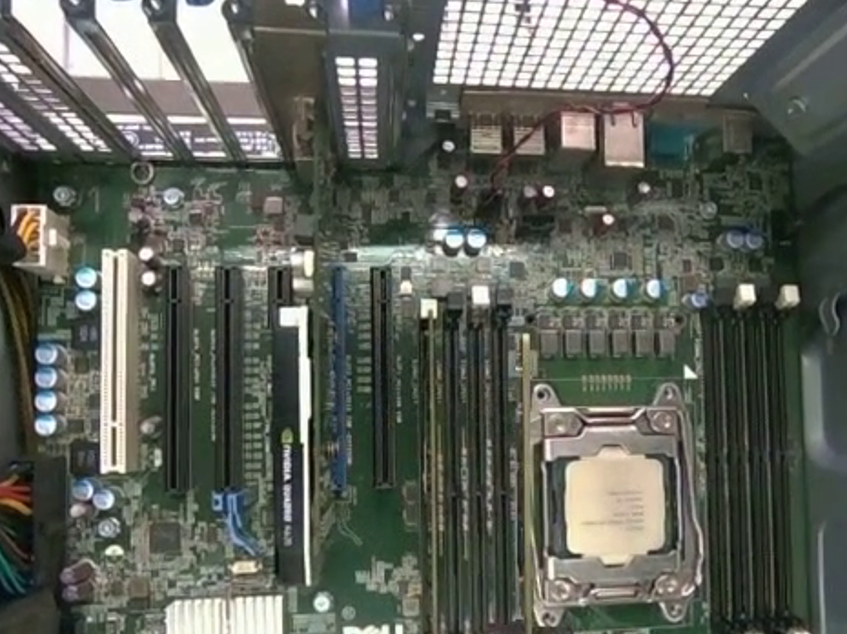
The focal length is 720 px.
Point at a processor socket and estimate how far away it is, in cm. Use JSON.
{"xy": [622, 543], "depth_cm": 30.2}
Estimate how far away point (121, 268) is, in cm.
27.5
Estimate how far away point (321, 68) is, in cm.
21.4
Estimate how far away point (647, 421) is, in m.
0.311
